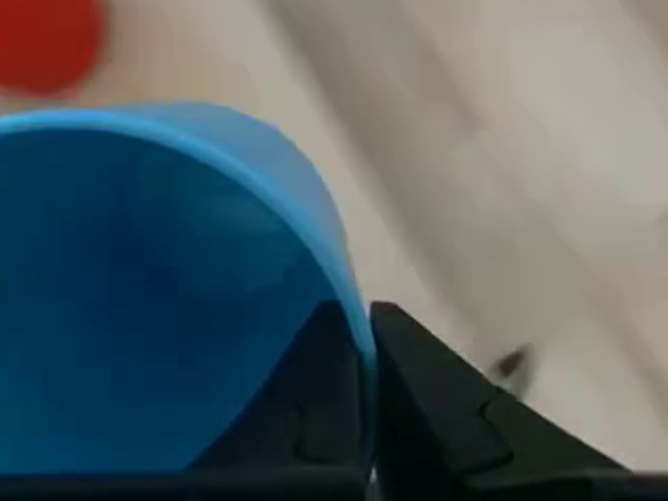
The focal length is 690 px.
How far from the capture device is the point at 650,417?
41.3 centimetres

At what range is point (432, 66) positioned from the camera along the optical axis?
45.2 cm

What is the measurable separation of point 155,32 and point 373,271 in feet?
0.58

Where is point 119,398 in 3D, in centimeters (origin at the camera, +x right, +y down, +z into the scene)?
(-4.5, 3.1, 14.4)

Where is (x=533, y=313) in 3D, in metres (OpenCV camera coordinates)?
(0.124, 0.039, 0.433)

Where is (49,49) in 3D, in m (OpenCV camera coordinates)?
(-0.145, -0.102, 0.336)

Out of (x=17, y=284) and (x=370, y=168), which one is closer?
(x=17, y=284)

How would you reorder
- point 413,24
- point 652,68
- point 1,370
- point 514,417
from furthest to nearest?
point 413,24 → point 652,68 → point 1,370 → point 514,417

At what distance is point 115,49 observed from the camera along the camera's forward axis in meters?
0.37

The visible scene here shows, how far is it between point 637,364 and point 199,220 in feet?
1.10

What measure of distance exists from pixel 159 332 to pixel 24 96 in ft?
0.88

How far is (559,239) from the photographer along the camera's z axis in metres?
0.43

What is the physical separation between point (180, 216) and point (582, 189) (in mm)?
320

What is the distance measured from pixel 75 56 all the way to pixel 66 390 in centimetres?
26.9

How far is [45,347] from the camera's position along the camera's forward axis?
0.14m

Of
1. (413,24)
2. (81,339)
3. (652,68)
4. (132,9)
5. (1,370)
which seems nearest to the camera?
(1,370)

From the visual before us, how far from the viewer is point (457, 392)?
2.97 inches

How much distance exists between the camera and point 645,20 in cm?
41.1

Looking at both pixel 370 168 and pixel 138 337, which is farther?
pixel 370 168

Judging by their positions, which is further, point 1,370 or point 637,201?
point 637,201

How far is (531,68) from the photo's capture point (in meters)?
0.43

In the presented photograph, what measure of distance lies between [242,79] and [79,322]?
8.61 inches

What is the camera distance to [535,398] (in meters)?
0.43
